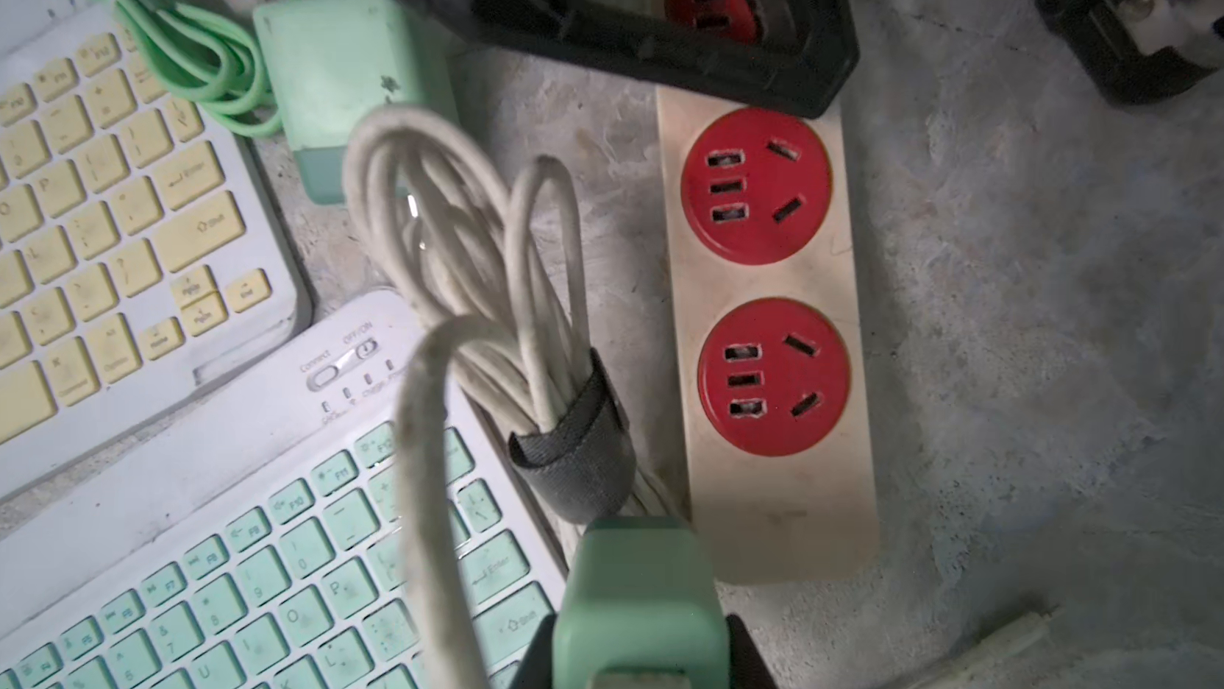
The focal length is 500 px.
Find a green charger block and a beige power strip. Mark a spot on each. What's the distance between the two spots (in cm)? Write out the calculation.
Green charger block: at (351, 51), depth ≈ 12.5 cm
Beige power strip: at (783, 514), depth ≈ 12.3 cm
Offset across the image ≈ 15.3 cm
Depth offset = 12.5 − 12.3 = 0.2 cm
Straight-line distance = √(offset across the image² + depth offset²) = √(15.3² + 0.2²) = 15.3 cm
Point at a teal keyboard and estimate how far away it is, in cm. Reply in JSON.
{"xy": [229, 686], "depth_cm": 15.8}
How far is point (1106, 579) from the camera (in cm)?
14.7
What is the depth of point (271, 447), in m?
0.158
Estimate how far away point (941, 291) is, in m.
0.151
